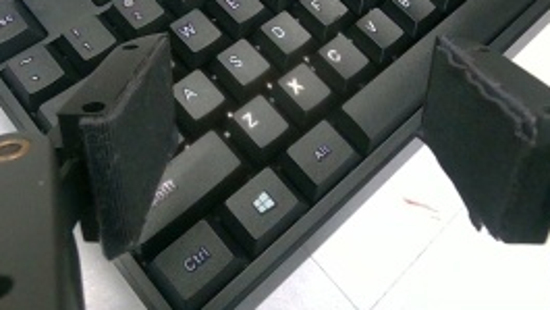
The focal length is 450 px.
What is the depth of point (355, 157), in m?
0.14
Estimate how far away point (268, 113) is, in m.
0.14
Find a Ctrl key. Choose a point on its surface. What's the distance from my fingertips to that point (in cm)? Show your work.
Where the fingertips would meet: pixel (290, 90), depth ≈ 10.8 cm
Ctrl key: pixel (198, 263), depth ≈ 12.0 cm
Ahead = object depth - fingertip depth = 12.0 - 10.8 = 1.2 cm
Right of the fingertips ≈ -2.4 cm
Down from the fingertips ≈ 4.5 cm
Distance = √(ahead² + right² + down²) = √(1.2² + (-2.4)² + 4.5²) = 5.2 cm
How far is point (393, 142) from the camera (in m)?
0.15
